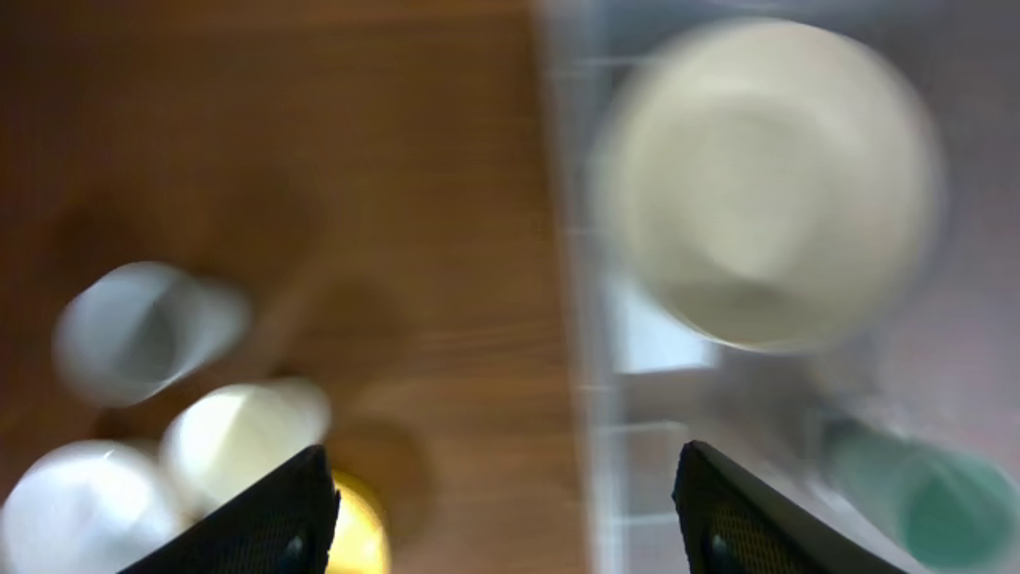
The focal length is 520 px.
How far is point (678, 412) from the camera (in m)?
0.400
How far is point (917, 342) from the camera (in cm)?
40.2
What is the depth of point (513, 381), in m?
0.400
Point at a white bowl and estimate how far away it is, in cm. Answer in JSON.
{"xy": [770, 166], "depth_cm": 37.0}
